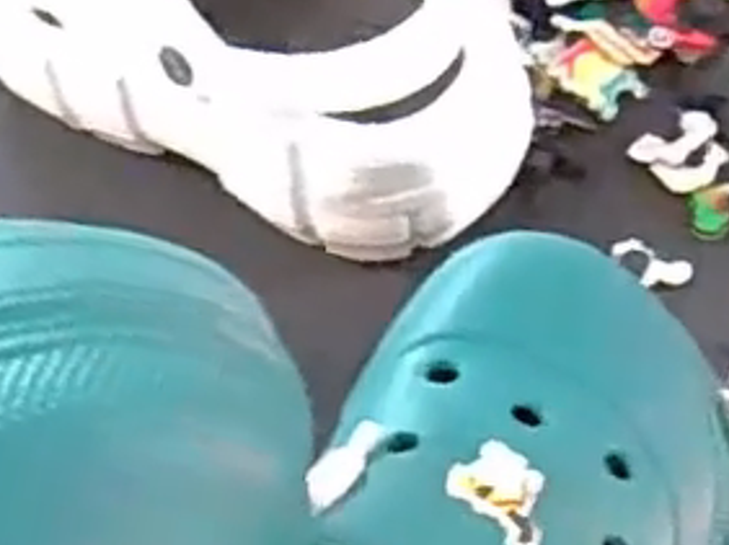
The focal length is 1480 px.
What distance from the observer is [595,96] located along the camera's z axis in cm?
53.8

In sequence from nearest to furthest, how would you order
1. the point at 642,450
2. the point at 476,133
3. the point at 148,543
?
1. the point at 148,543
2. the point at 642,450
3. the point at 476,133

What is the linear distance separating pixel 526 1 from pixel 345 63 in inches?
5.69

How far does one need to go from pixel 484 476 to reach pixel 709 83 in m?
0.265

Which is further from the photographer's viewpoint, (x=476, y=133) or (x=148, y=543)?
(x=476, y=133)

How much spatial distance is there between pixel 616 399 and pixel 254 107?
16.3 centimetres

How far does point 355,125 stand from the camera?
1.500 feet

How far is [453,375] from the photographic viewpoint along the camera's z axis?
360 millimetres

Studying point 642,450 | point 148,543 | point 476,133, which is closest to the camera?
point 148,543

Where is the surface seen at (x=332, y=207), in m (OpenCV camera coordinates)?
(-0.010, -0.021, 0.471)

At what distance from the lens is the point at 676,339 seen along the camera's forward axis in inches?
15.28

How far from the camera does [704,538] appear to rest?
1.144 ft

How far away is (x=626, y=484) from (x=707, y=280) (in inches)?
6.47

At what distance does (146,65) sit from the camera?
0.491m

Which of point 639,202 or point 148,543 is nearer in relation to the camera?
point 148,543

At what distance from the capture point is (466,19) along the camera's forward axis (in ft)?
1.541

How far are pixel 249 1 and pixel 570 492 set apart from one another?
226 millimetres

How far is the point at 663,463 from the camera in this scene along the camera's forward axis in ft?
1.160

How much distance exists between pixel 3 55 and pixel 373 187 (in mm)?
152

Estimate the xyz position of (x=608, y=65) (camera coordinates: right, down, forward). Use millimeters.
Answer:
(91, -77, 544)

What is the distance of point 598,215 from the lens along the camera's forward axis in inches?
20.28

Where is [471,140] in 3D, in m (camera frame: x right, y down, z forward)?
(0.035, -0.043, 0.476)
